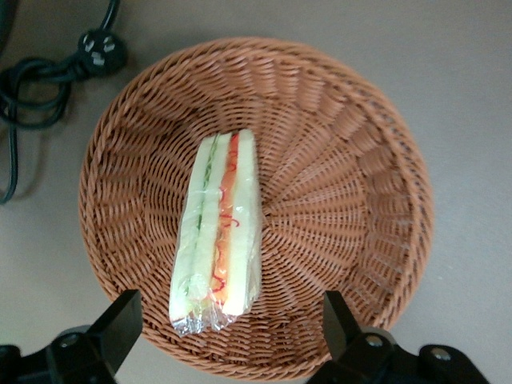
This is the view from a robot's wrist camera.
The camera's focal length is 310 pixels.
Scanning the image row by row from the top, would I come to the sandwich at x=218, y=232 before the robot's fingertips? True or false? True.
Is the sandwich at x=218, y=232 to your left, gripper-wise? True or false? true
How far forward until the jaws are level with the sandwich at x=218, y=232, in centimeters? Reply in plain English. Ignoring sideways offset, the sandwich at x=218, y=232 is ahead of the fingertips along the tool axis by 5.7 cm.
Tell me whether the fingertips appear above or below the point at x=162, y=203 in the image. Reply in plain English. The fingertips appear below the point at x=162, y=203 in the image.
